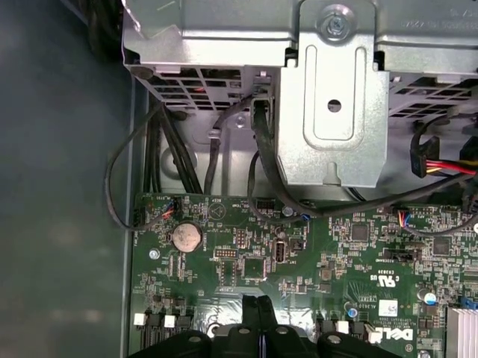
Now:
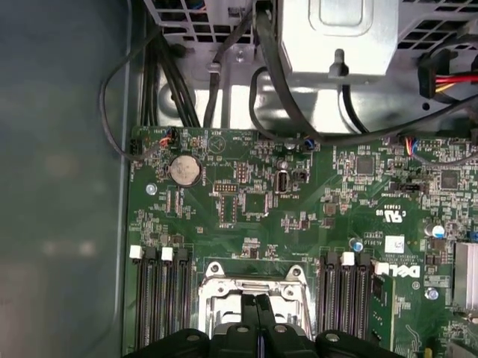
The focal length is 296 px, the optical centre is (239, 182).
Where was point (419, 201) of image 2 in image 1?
[412, 267]
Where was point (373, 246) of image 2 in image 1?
[367, 309]
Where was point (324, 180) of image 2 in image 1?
[320, 246]
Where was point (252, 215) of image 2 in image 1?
[251, 280]
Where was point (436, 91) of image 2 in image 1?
[427, 172]
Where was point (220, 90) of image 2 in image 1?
[220, 154]
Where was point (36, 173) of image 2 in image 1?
[47, 282]
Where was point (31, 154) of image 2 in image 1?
[43, 267]
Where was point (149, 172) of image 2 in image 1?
[152, 238]
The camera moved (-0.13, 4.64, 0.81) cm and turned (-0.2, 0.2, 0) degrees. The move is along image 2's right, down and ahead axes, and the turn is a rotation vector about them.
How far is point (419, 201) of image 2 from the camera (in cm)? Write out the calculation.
Same point in image 1: (412, 267)
Lens distortion: small
With the camera's turn undone = (412, 267) rotated by (0.2, -0.2, 0) degrees = (410, 266)
Parallax in y = 266 - 201 = 65 px
Pixels from centre = 266 - 182 = 84 px
Depth = (focal length * move down - pixels from centre * move ahead) / parallax = (296 * 4.64 - 84 * 0.81) / 65 = (1373.44 - 68.04) / 65 = 1305.4 / 65 = 20.1 cm
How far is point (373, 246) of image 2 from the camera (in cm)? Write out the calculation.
Same point in image 1: (367, 309)
Lens distortion: small
With the camera's turn undone = (367, 309) rotated by (0.2, -0.2, 0) degrees = (366, 308)
Parallax in y = 308 - 246 = 62 px
Pixels from centre = 308 - 182 = 126 px
Depth = (focal length * move down - pixels from centre * move ahead) / parallax = (296 * 4.64 - 126 * 0.81) / 62 = (1373.44 - 102.06) / 62 = 1271.38 / 62 = 20.5 cm
